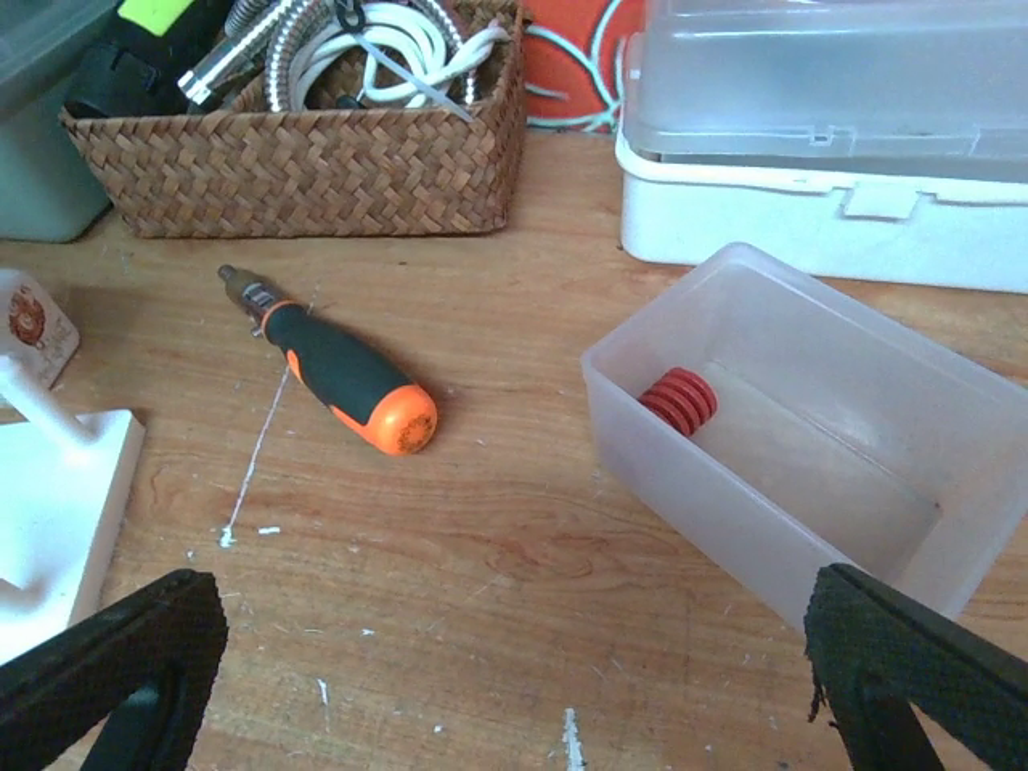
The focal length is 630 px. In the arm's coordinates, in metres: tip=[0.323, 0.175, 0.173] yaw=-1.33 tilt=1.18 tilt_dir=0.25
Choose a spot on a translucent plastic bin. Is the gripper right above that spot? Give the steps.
Translucent plastic bin: at (861, 445)
Where the gripper would land: below the image
Error right in the image: about 0.157 m
Error up in the image: about 0.131 m
Image right, in the arm's axes = (cos(yaw), sin(yaw)) = (cos(-1.33), sin(-1.33)) = (0.238, -0.971)
Image up, in the arm's axes = (-sin(yaw), cos(yaw)) = (0.971, 0.238)
Move = error right * image right + error up * image up = 0.157 * (0.238, -0.971) + 0.131 * (0.971, 0.238) = (0.165, -0.121) m
Target = tip + move = (0.323, 0.175) + (0.165, -0.121) = (0.488, 0.054) m
Distance to move = sqrt(0.165^2 + (-0.121)^2) = 0.205 m
Lined up (within 0.02 m)? 0.205 >= 0.02, so no
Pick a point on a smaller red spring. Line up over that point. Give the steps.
Smaller red spring: at (683, 400)
Where the gripper would land: below the image
Error right in the image: about 0.071 m
Error up in the image: about 0.140 m
Image right, in the arm's axes = (cos(yaw), sin(yaw)) = (cos(-1.33), sin(-1.33)) = (0.238, -0.971)
Image up, in the arm's axes = (-sin(yaw), cos(yaw)) = (0.971, 0.238)
Move = error right * image right + error up * image up = 0.071 * (0.238, -0.971) + 0.140 * (0.971, 0.238) = (0.153, -0.036) m
Target = tip + move = (0.323, 0.175) + (0.153, -0.036) = (0.476, 0.139) m
Distance to move = sqrt(0.153^2 + (-0.036)^2) = 0.157 m
Lined up before moving (within 0.02 m)? 0.157 >= 0.02, so no
